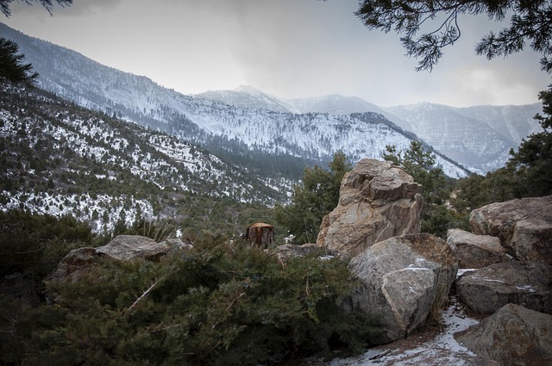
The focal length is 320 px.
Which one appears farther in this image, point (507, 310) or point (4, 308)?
point (507, 310)

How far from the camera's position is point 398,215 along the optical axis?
10.4 m

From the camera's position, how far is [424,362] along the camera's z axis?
3.48 meters

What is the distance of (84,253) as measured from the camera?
209 inches

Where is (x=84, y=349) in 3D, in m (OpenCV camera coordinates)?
(-1.48, 1.29, 2.47)

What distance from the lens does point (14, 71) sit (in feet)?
14.5

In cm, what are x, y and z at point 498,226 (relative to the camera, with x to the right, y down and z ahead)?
(558, 108, 800)

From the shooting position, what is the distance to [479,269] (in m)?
5.95

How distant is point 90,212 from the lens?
37.1 meters

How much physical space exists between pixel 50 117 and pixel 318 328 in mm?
78493

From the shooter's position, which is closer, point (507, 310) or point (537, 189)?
point (507, 310)

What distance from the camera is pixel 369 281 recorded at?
15.5ft

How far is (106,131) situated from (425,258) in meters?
85.5

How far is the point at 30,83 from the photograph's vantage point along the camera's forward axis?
16.0 ft

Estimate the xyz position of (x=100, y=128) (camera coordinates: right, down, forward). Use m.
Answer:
(-42.69, -13.22, 77.38)

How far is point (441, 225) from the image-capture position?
18.7 metres

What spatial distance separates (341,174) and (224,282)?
1414cm

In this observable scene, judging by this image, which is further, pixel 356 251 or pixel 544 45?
pixel 356 251

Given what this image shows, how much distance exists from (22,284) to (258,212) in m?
41.8

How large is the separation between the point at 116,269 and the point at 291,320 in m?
2.01

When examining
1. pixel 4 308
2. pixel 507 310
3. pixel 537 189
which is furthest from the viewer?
pixel 537 189

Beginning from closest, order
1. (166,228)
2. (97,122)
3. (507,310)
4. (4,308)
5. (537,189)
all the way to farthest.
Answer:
(4,308) → (507,310) → (166,228) → (537,189) → (97,122)

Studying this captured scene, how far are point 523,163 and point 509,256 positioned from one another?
12246 millimetres
